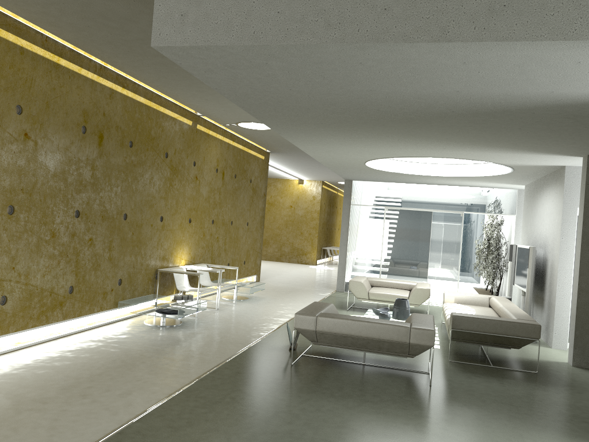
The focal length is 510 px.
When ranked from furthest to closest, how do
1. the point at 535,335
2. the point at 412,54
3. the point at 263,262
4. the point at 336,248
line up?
the point at 336,248, the point at 263,262, the point at 535,335, the point at 412,54

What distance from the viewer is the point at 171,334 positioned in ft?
21.4

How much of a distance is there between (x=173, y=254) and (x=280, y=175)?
35.3 ft

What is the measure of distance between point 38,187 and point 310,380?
11.4ft

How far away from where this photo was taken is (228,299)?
9734mm

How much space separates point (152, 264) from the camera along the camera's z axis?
7800 mm

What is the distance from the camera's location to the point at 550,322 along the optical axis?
7.73 meters

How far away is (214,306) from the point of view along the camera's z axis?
8.86 m

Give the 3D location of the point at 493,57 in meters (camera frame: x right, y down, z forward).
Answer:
(1.29, -1.06, 3.30)

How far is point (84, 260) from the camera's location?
624cm

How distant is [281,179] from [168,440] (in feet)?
55.8

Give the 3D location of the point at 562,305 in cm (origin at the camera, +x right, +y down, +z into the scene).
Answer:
(393, 124, 749)

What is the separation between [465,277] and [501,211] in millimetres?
6434

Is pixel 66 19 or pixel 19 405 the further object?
pixel 66 19

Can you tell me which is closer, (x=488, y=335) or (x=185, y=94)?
(x=488, y=335)

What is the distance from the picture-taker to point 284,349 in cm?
623

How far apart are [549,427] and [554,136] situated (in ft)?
9.93

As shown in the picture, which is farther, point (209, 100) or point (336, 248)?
point (336, 248)

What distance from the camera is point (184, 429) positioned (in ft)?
12.0

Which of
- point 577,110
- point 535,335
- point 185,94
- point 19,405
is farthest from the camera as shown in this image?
point 185,94

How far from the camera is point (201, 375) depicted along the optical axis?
4.93 metres

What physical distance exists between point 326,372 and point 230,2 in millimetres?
3702

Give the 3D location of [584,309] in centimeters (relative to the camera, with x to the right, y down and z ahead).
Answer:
(368, 112, 648)
